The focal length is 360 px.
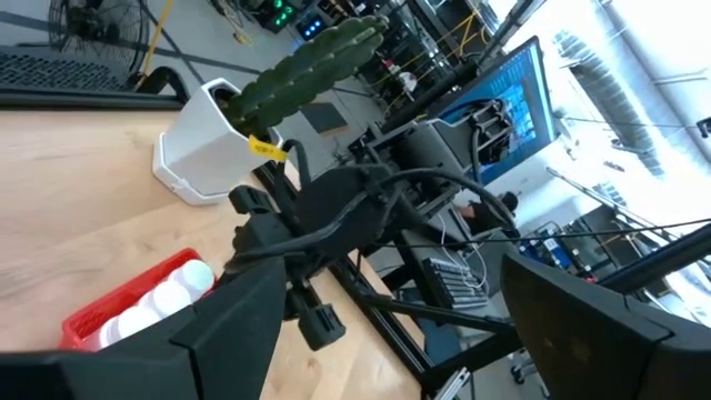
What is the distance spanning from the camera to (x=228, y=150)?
47.6 cm

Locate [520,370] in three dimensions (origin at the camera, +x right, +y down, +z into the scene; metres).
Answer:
(2.159, 2.228, 4.757)

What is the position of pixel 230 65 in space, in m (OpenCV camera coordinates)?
(-1.199, -1.297, 3.352)

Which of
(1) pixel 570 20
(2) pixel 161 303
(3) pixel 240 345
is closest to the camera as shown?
(3) pixel 240 345

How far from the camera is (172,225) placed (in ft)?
1.566

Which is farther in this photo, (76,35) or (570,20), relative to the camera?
(570,20)

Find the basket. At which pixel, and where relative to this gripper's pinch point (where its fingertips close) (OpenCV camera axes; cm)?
[122,300], offset (-21.4, 6.5, 19.8)

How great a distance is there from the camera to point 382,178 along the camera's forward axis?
26.4 cm

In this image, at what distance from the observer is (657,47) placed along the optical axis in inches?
148.15

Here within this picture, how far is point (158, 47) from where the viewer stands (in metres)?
2.582

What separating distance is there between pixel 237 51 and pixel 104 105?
142.49 inches

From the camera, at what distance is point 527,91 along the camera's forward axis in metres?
1.245

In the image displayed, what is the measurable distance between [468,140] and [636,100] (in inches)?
195.93

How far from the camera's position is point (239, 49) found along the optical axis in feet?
12.335

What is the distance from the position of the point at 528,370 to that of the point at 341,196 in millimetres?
5479

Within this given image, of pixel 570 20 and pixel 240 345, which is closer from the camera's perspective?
pixel 240 345

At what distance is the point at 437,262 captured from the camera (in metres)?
1.062

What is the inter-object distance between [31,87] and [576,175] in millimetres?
5837
